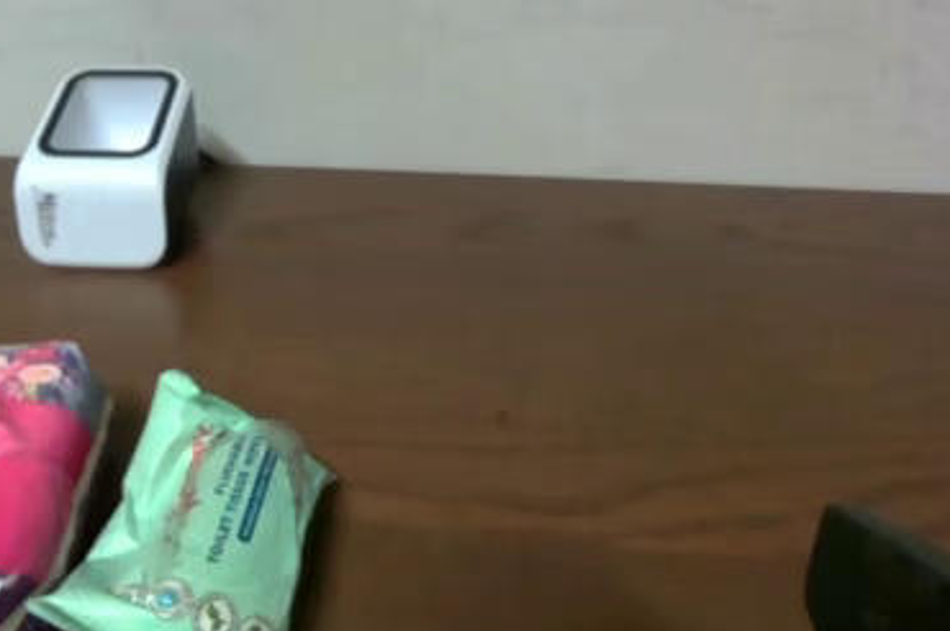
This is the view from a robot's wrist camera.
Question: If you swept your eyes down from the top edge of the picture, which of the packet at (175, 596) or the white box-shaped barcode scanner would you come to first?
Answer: the white box-shaped barcode scanner

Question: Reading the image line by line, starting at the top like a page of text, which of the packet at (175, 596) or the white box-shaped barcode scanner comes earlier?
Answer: the white box-shaped barcode scanner

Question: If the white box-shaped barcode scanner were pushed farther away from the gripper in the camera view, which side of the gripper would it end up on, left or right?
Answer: left

